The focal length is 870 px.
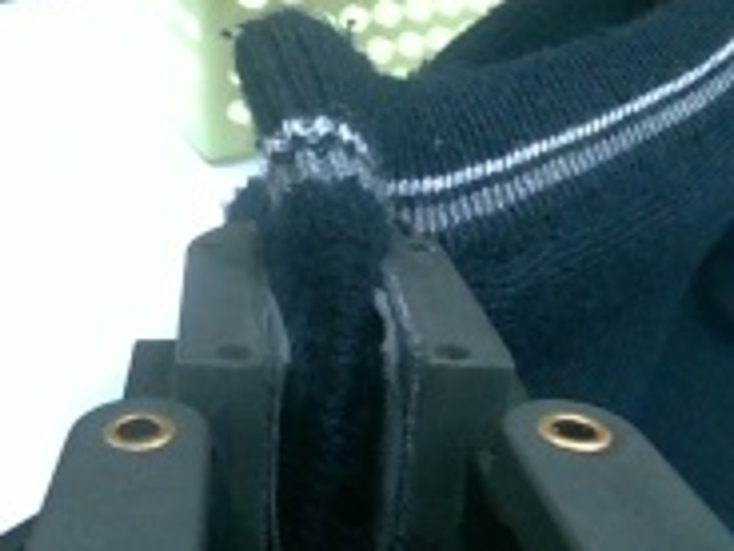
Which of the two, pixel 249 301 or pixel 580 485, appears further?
pixel 249 301

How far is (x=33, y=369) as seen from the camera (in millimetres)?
244

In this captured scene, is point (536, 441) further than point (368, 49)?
No

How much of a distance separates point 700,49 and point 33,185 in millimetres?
234

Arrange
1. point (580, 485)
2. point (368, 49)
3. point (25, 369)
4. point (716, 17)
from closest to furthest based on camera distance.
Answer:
1. point (580, 485)
2. point (716, 17)
3. point (25, 369)
4. point (368, 49)

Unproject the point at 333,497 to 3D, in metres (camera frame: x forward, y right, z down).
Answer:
(0.095, -0.004, 0.024)

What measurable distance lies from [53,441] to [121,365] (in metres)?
0.033

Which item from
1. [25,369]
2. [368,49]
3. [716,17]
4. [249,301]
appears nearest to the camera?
[249,301]

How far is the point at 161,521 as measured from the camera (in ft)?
0.201

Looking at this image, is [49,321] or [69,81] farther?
[69,81]

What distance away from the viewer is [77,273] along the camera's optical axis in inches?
10.97

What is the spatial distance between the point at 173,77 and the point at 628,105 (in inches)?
9.24

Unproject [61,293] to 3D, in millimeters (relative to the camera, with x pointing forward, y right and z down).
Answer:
(270, -99, 6)

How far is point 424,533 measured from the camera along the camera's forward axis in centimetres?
8.8

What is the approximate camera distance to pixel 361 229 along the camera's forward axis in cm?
9.5

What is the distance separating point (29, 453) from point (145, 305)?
0.212 ft

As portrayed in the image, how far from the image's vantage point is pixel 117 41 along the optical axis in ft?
1.333

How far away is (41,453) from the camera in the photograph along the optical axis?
8.77 inches

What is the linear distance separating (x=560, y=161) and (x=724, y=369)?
0.175m

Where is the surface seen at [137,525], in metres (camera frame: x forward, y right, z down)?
(0.061, -0.017, 0.018)

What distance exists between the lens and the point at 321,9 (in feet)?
1.039

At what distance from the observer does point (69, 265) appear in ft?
0.919
